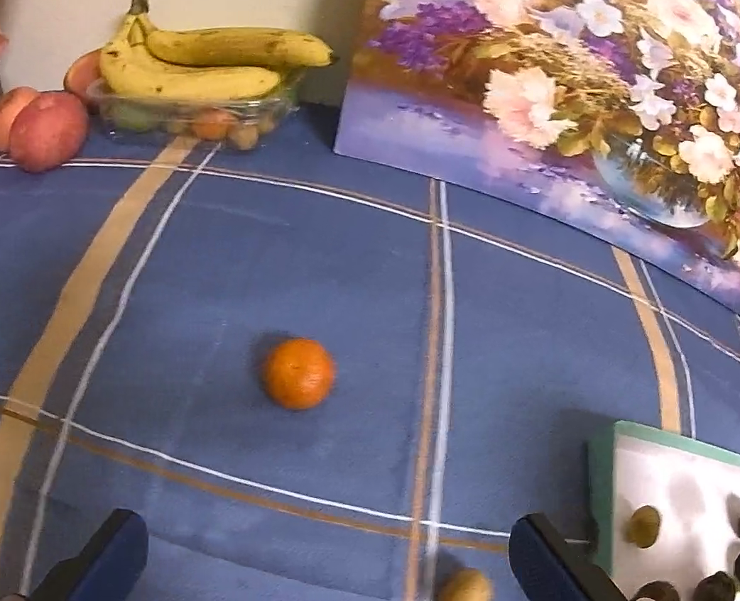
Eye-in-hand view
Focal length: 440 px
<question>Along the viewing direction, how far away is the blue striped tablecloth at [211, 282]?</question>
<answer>0.26 meters.</answer>
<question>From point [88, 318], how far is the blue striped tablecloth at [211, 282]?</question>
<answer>0.08 meters.</answer>
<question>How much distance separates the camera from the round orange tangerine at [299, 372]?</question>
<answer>0.21 meters.</answer>
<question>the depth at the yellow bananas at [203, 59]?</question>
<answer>0.32 meters.</answer>
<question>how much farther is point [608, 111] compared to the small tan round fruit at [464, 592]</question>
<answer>0.16 meters.</answer>
